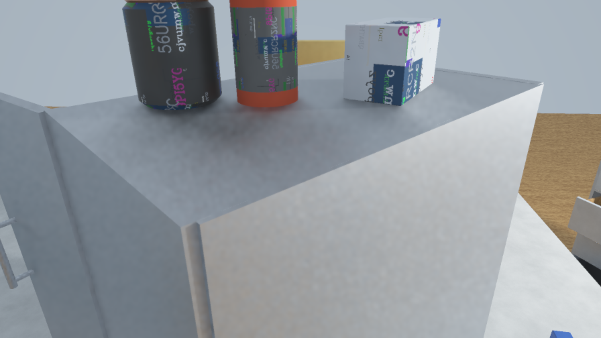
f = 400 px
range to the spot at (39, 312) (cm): 80.9
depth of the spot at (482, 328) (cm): 63.1
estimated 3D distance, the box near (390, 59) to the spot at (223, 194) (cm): 23.8
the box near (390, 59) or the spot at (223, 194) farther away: box near (390, 59)
